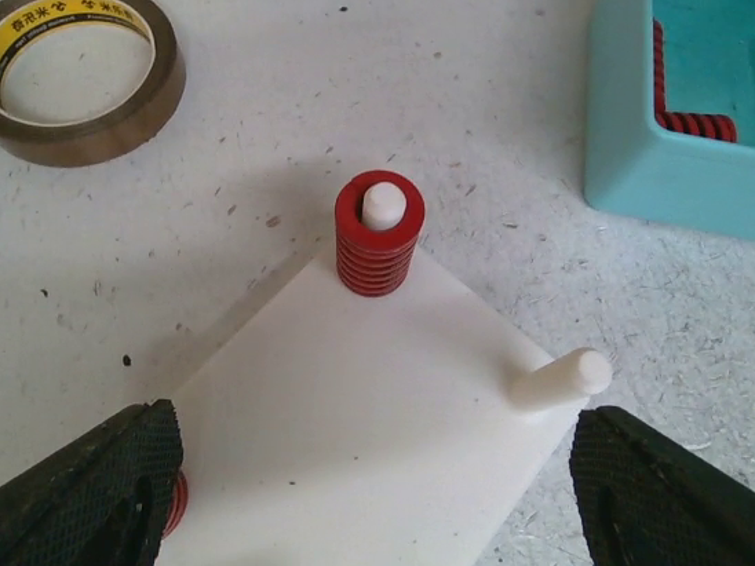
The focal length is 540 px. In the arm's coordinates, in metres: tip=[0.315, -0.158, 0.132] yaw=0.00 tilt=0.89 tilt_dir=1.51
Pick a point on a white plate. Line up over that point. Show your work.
White plate: at (340, 408)
Going straight down, the gripper lands at: (359, 473)
Gap right in the picture ~ -0.008 m
Gap up in the picture ~ 0.024 m
Picture right, in the arm's axes = (cos(yaw), sin(yaw)) = (cos(0.00), sin(0.00)) = (1.000, 0.000)
Picture up, in the arm's axes = (-sin(yaw), cos(yaw)) = (0.000, 1.000)
Move = gap right * picture right + gap up * picture up = -0.008 * (1.000, 0.000) + 0.024 * (0.000, 1.000) = (-0.008, 0.024) m
Target = tip + move = (0.315, -0.158) + (-0.008, 0.024) = (0.307, -0.134) m
Distance to move = sqrt((-0.008)**2 + 0.024**2) = 0.025 m
Lined up before moving (within 0.02 m)? 0.025 >= 0.02, so no
